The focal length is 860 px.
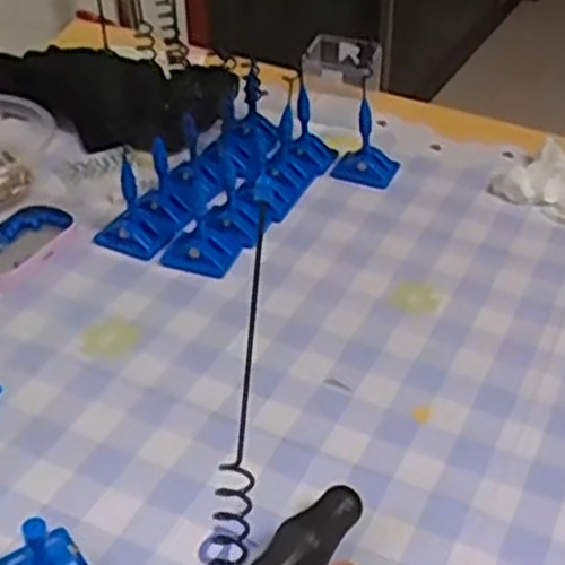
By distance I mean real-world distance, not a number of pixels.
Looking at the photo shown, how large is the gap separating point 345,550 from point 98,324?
0.672 ft

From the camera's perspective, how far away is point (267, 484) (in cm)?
42.9

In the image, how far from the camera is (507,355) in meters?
0.495

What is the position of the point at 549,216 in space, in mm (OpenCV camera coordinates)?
(192, -48, 602)

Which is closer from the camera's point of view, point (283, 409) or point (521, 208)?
point (283, 409)

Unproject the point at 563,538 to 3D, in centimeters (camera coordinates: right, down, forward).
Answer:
(13.3, 12.1, 39.5)

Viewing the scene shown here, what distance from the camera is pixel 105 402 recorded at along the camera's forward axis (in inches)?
18.56

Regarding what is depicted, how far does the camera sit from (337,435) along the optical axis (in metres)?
0.449

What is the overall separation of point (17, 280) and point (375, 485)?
0.264 meters

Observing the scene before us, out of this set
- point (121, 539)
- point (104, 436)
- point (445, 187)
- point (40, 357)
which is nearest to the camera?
point (121, 539)

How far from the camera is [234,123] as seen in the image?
0.666 m

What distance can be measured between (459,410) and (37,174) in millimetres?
365

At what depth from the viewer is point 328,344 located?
504mm

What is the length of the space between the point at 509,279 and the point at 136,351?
9.36 inches

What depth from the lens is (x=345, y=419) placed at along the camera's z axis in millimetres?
457

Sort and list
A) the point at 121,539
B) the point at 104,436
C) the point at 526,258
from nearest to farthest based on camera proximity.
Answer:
the point at 121,539, the point at 104,436, the point at 526,258

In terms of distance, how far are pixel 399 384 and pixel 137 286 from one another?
0.584 feet

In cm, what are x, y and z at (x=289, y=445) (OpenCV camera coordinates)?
(0.4, 8.5, 44.5)

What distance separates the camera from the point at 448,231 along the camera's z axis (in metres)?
0.584

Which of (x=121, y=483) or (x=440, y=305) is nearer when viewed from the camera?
(x=121, y=483)

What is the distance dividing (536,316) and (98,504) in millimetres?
276

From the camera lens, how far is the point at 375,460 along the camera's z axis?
0.435 metres
